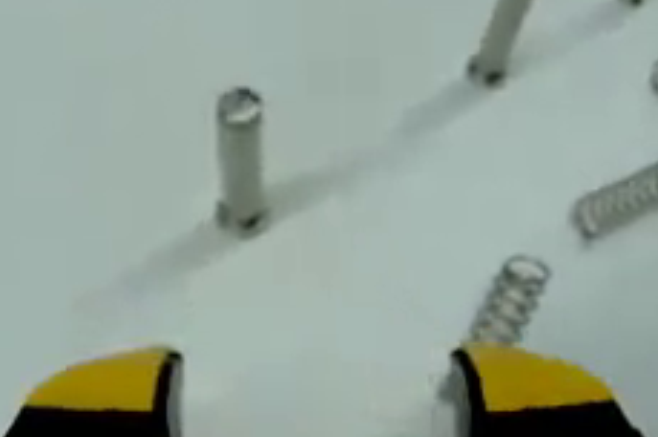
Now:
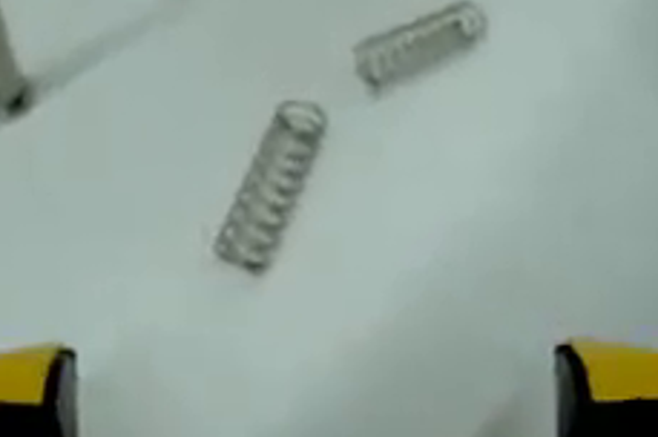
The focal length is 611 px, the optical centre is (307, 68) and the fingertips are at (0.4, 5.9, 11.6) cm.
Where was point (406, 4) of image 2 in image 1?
[619, 156]
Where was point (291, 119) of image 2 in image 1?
[518, 273]
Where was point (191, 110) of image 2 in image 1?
[422, 250]
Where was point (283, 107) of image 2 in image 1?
[510, 262]
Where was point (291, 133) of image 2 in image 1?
[517, 286]
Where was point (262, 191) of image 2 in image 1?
[487, 338]
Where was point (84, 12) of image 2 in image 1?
[317, 131]
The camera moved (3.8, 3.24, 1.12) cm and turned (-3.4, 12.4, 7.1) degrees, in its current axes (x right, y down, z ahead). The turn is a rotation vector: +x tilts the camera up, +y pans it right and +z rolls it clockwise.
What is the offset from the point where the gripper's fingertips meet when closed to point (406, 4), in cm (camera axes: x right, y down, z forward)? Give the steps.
Match in image 1: (619, 156)
Lens distortion: noticeable, but triangulation still works here
With the camera's turn undone = (619, 156) rotated by (3.4, -12.4, -7.1) degrees = (471, 86)
Shift in y = 86 − 4 = 82 px
Pixels from centre = 86 − 68 = 18 px
Depth = (focal length × move down − pixels from centre × move ahead) ÷ shift = (611 × 3.24 − 18 × 1.12) ÷ 82 = (1979.64 − 20.16) ÷ 82 = 1959.48 ÷ 82 = 23.9 cm
Right of the camera = (x − centre x) × depth ÷ focal length = (406 − 307) × 23.9 ÷ 611 = 3.9 cm
Down from the camera = (y − centre y) × depth ÷ focal length = (4 − 68) × 23.9 ÷ 611 = -2.5 cm
From the fingertips = (right, down, depth) − fingertips = (3.9, -2.5, 23.9) − (0.4, 5.9, 11.6) = (3.5, -8.4, 12.3) cm
If I closed now, would that point be between the fingertips? no
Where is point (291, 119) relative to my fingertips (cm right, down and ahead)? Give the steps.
Match in image 1: (518, 273)
Lens distortion: too large to triangulate
Estimated depth ≈ 18.2 cm
Right of the camera = (x − centre x) × depth ÷ focal length = (291 − 307) × 18.2 ÷ 611 = -0.5 cm
Down from the camera = (y − centre y) × depth ÷ focal length = (119 − 68) × 18.2 ÷ 611 = 1.5 cm
From the fingertips = (right, down, depth) − fingertips = (-0.5, 1.5, 18.2) − (0.4, 5.9, 11.6) = (-0.9, -4.4, 6.6) cm
If I closed now, would that point be between the fingertips? no
